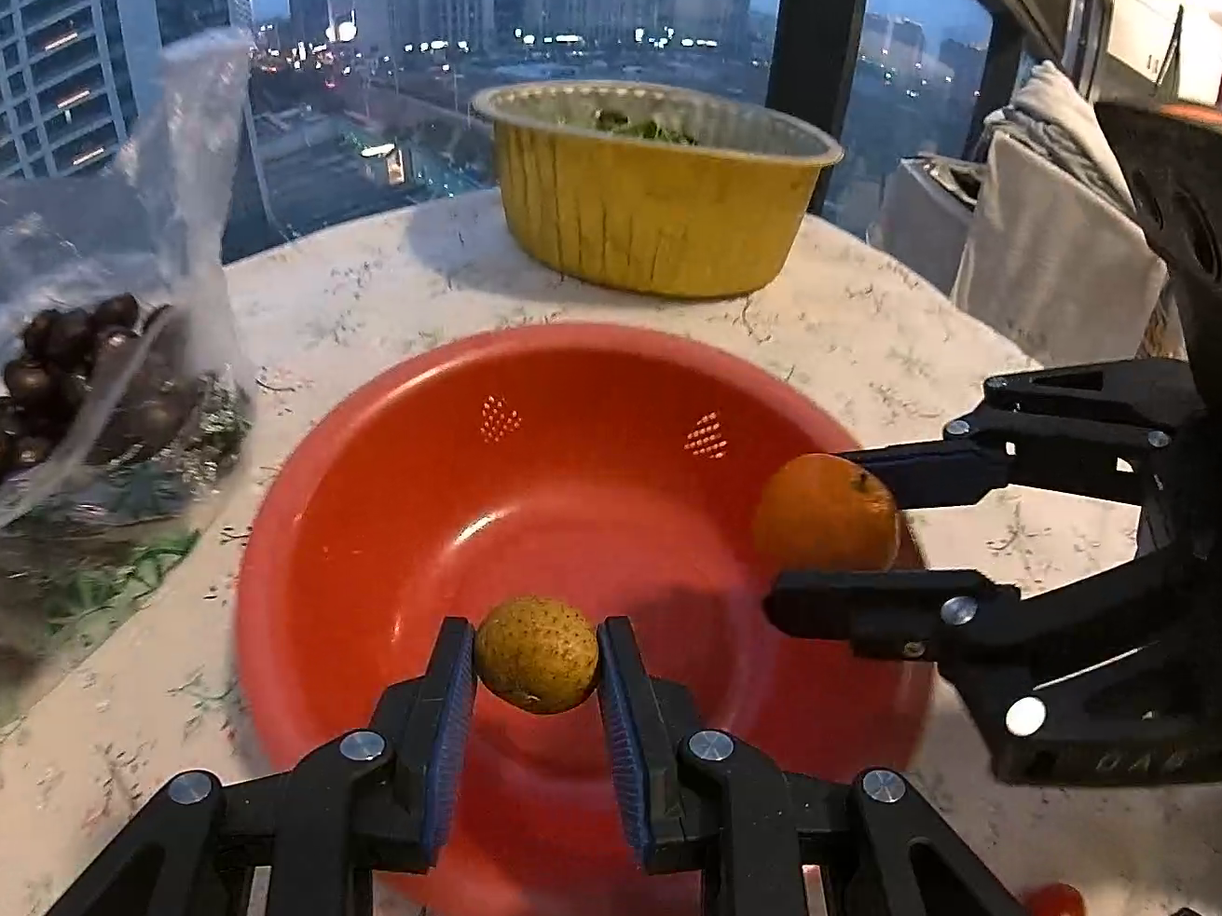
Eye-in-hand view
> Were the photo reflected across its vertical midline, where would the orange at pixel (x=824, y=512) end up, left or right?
left
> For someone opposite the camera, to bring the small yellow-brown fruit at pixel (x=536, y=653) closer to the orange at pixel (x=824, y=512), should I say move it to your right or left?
left
